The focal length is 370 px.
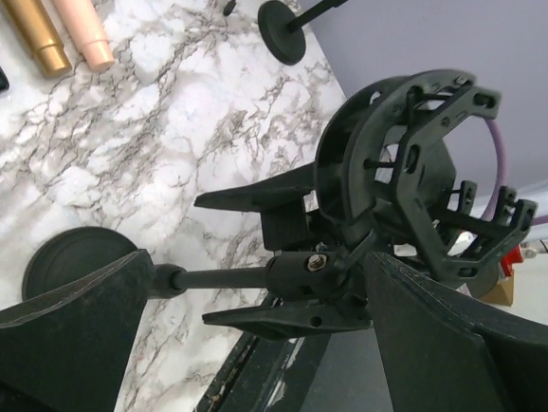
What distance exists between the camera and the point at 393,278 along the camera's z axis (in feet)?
0.361

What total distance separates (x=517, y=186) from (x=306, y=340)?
0.565m

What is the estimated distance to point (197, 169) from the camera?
46.3cm

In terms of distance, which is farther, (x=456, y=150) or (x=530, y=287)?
(x=530, y=287)

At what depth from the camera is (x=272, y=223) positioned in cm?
34.5

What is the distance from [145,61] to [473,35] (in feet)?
1.826

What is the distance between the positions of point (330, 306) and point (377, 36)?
2.042 feet

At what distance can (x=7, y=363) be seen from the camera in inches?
2.74

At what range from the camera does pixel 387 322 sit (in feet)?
0.383

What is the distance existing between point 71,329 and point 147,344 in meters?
0.314

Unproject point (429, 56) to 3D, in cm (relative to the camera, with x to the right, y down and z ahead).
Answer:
(29.3, -28.2, 70.1)

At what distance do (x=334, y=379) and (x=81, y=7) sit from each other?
0.587m

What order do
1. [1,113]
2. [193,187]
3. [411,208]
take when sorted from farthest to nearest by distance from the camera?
1. [193,187]
2. [1,113]
3. [411,208]

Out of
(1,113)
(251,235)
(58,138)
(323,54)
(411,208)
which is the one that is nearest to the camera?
(411,208)

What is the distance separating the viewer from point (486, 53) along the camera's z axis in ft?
2.147

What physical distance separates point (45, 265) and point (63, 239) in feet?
0.086

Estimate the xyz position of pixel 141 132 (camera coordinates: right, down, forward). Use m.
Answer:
(-0.147, -0.082, 0.415)

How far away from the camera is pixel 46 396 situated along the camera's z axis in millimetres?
81

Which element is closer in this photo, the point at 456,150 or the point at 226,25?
the point at 226,25

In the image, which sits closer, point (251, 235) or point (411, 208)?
point (411, 208)

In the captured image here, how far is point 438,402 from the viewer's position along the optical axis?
8.0 cm

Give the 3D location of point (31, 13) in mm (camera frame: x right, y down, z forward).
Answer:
(-211, -167, 325)

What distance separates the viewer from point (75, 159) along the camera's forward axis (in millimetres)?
357
